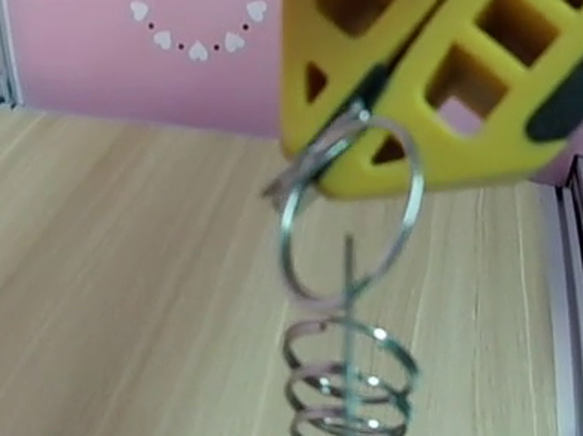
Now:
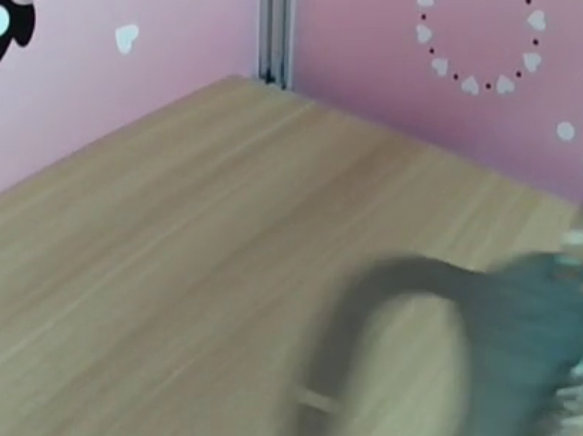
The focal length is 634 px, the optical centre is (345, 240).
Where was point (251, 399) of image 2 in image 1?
out of view
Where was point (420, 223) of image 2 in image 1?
[169, 216]
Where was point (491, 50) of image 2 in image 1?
[211, 9]
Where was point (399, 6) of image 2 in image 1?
out of view
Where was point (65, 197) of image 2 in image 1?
out of view
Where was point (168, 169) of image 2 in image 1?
out of view
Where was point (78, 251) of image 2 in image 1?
out of view
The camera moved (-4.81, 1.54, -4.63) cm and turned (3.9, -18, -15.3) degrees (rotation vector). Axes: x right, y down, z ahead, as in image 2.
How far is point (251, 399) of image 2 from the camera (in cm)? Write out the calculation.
In image 1: out of view, so can't triangulate
Depth by eye ~ 41.9 cm
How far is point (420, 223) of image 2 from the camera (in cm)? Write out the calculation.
In image 1: (169, 216)
Lens distortion: too large to triangulate
Depth by eye ~ 59.7 cm
